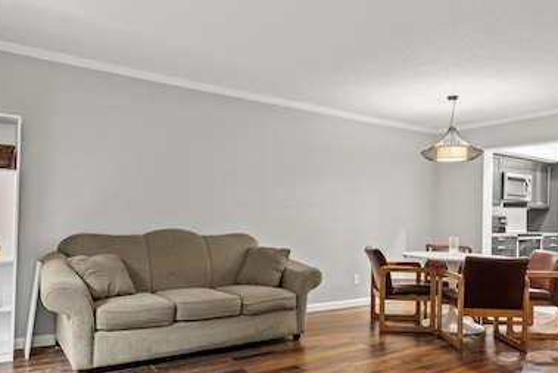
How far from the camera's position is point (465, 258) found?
4.04 m

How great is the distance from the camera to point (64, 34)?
142 inches

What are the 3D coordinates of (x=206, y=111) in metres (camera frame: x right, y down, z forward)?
(-0.75, -0.76, 4.83)

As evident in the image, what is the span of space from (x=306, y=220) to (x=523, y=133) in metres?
2.93

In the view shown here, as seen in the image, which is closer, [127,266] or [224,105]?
[127,266]

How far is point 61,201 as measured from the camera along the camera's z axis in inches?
156

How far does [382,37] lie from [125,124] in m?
2.39

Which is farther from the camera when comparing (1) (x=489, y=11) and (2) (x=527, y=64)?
(2) (x=527, y=64)

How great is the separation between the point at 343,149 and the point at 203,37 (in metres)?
2.75

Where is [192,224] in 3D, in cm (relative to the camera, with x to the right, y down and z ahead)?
(-88, 39, 465)

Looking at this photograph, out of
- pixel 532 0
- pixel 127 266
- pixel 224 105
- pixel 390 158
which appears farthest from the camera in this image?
pixel 390 158

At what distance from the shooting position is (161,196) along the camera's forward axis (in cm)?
448

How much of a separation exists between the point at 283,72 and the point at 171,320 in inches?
96.4

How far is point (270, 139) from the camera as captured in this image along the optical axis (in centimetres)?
526

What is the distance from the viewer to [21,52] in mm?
3878

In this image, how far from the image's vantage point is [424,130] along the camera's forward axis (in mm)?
6746

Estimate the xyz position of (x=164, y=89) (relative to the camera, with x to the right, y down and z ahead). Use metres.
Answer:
(-1.12, -0.94, 4.58)

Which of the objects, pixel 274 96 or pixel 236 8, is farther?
pixel 274 96

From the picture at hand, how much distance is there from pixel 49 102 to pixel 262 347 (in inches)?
110

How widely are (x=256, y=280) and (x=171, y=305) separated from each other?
42.9 inches

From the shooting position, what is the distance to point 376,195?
6155 mm

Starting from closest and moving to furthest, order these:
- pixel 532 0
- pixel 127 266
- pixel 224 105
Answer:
pixel 532 0 < pixel 127 266 < pixel 224 105

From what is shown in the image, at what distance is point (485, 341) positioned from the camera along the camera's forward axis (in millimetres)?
4295
